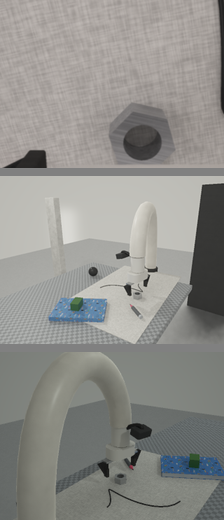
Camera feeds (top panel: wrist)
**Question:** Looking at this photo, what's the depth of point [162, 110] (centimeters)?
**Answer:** Approximately 18.0 cm.

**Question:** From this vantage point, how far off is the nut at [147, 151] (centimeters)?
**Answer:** About 18.0 cm from the camera.

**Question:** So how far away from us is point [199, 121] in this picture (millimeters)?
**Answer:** About 185 mm from the camera.

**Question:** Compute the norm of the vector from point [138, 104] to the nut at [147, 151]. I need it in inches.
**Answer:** I get 1.3 in.

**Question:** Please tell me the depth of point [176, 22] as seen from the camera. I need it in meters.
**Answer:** Its depth is about 0.170 m.

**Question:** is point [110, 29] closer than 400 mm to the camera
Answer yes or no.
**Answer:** Yes.

